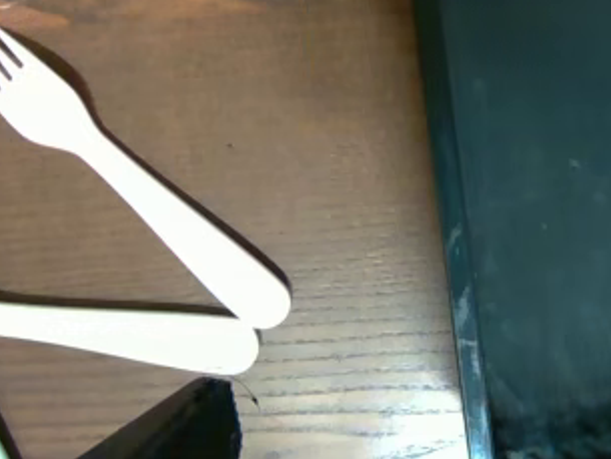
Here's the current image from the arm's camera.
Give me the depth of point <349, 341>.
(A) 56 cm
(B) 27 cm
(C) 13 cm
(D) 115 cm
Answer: B
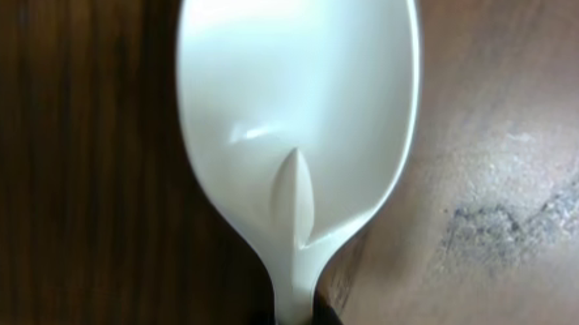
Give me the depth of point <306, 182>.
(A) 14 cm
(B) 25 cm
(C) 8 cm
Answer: C
